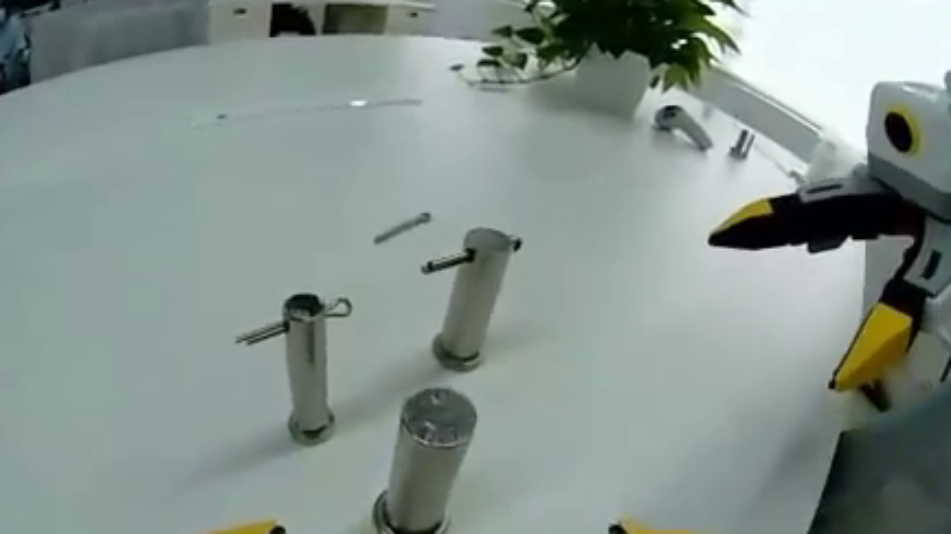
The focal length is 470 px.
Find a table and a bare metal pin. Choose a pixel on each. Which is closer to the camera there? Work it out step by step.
Table: at (38, 343), depth ~ 17.5 cm
Bare metal pin: at (429, 462), depth ~ 11.6 cm
Compare the depths: 11.6 < 17.5
Closer: bare metal pin
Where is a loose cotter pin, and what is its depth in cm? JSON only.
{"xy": [403, 227], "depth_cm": 30.1}
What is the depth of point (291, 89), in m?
0.525
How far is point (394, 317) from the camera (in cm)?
23.7
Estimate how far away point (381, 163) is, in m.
0.377
